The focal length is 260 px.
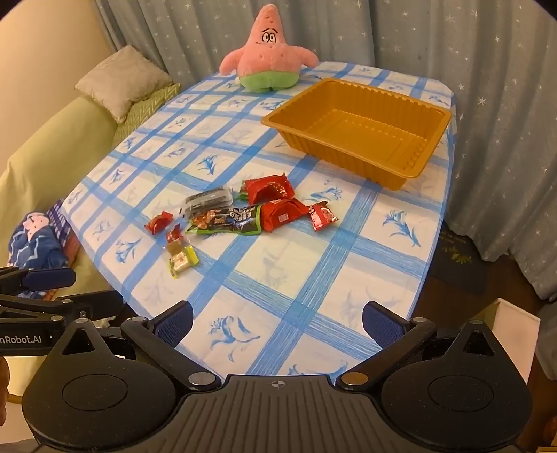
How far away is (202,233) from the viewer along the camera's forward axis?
371 mm

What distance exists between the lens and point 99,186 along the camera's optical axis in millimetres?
531

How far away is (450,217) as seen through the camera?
1.04 metres

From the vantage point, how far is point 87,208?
0.49m

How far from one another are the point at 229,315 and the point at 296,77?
1.973 ft

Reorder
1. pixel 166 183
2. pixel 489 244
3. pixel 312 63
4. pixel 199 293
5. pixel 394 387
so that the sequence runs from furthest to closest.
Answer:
pixel 489 244 → pixel 312 63 → pixel 166 183 → pixel 199 293 → pixel 394 387

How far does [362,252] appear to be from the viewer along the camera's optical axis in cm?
30.5

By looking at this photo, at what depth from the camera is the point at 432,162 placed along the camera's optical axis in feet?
1.22

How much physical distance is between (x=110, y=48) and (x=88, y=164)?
86.0cm

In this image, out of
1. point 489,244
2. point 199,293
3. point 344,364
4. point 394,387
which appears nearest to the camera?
point 394,387

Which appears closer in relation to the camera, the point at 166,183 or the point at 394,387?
the point at 394,387

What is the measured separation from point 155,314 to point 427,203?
0.40 m

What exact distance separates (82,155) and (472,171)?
6.132 ft

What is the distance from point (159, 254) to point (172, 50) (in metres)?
1.31

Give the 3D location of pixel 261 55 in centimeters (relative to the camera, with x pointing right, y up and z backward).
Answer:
(-3.9, 44.7, -51.6)

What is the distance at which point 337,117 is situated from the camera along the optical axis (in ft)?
1.59

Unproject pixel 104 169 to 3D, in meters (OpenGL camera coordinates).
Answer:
(-0.465, 0.192, -0.572)

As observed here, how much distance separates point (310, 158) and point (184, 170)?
9.53 inches

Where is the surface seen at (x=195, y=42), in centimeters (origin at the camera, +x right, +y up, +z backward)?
(-38.8, 93.8, -92.8)

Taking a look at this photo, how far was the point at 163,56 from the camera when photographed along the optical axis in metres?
1.08

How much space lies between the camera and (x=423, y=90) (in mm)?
532

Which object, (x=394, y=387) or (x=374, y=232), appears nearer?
(x=394, y=387)

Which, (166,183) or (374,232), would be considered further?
(166,183)
